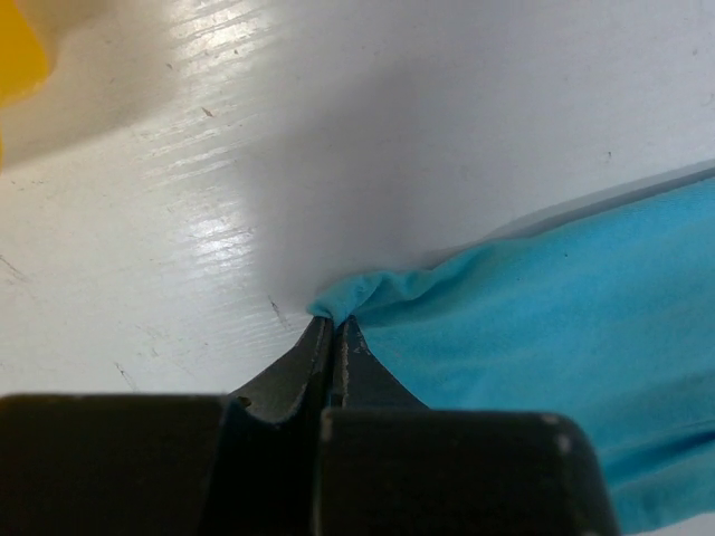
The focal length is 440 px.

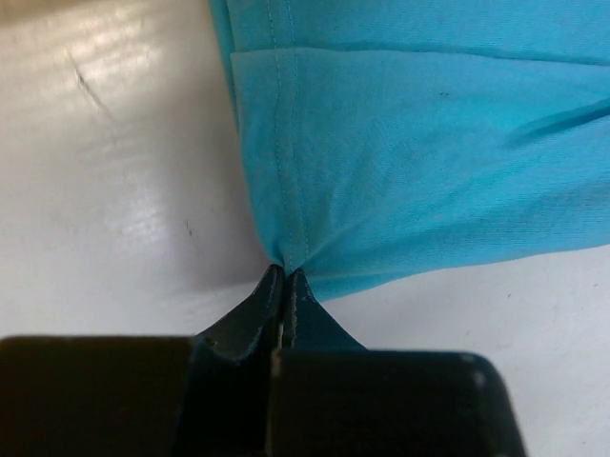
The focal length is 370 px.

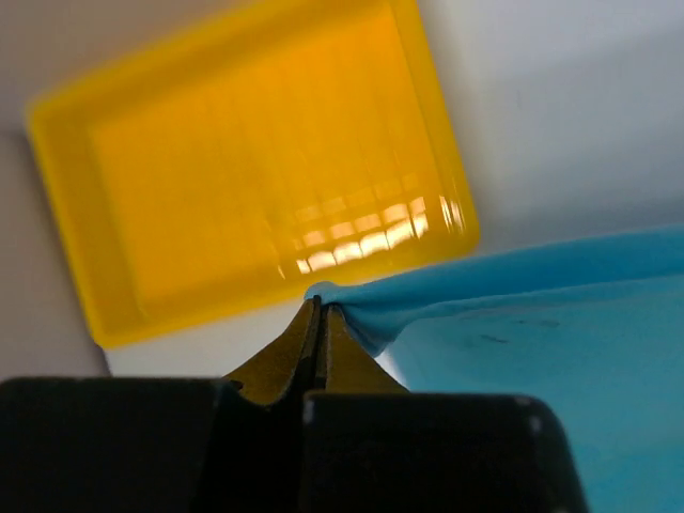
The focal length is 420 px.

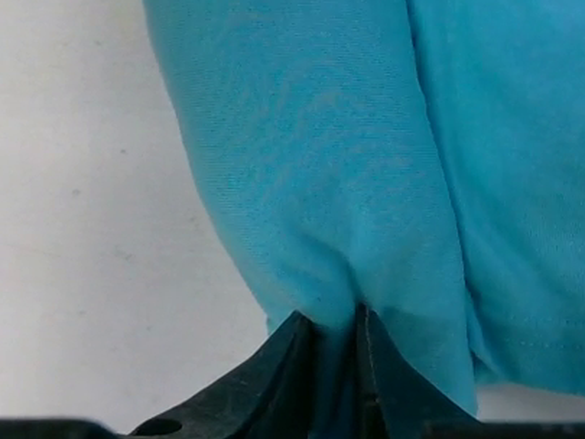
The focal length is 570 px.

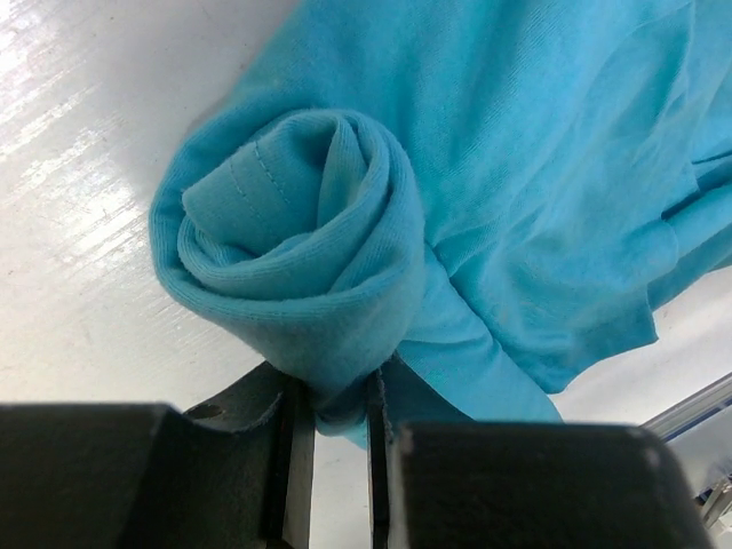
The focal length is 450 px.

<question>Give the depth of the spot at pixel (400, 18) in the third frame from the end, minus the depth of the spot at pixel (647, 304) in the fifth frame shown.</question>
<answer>4.8 inches</answer>
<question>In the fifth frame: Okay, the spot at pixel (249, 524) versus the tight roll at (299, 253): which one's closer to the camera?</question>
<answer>the spot at pixel (249, 524)</answer>
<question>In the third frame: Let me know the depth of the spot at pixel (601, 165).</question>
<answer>13.4 inches</answer>
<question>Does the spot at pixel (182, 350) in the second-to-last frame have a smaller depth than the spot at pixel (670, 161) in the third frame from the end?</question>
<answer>yep</answer>
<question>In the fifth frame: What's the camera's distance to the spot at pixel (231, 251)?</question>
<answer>4.2 inches</answer>
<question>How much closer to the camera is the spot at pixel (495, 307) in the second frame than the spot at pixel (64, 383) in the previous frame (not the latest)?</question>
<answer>1.8 inches</answer>
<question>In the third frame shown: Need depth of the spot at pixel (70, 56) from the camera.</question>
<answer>15.4 inches</answer>
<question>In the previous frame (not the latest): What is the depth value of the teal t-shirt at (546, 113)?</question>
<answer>5.4 inches</answer>
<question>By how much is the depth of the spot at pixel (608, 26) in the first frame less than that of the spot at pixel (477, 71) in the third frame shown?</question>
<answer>9.3 inches</answer>
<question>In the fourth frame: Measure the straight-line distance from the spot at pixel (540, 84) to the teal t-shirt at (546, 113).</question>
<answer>0.3 inches</answer>
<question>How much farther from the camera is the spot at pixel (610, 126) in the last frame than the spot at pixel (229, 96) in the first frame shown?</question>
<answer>1.2 inches</answer>
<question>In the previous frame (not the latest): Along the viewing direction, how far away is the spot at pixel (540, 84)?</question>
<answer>5.4 inches</answer>
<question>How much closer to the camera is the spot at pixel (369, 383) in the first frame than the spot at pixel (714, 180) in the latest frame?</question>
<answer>4.0 inches</answer>
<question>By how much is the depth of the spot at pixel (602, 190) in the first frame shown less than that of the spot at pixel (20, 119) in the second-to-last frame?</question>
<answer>3.7 inches</answer>
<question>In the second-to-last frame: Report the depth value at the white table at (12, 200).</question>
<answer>9.5 inches</answer>
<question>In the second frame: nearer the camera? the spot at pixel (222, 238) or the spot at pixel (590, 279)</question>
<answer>the spot at pixel (222, 238)</answer>
